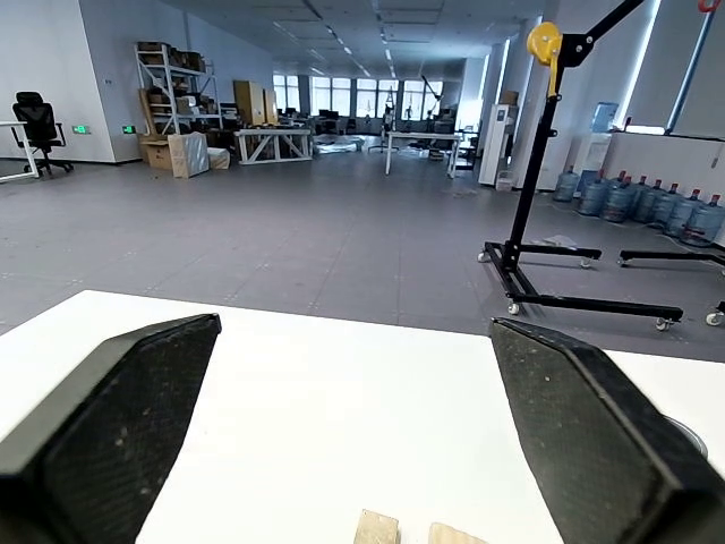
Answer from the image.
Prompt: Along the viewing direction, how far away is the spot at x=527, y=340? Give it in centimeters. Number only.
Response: 7.8

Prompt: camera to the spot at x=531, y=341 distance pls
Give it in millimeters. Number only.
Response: 77

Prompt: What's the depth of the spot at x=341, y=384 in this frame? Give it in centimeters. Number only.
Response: 34.9

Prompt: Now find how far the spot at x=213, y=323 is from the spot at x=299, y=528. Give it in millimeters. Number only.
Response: 200

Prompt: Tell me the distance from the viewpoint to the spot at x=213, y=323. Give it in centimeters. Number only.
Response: 9.2

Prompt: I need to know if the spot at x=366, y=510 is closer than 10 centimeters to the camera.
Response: no

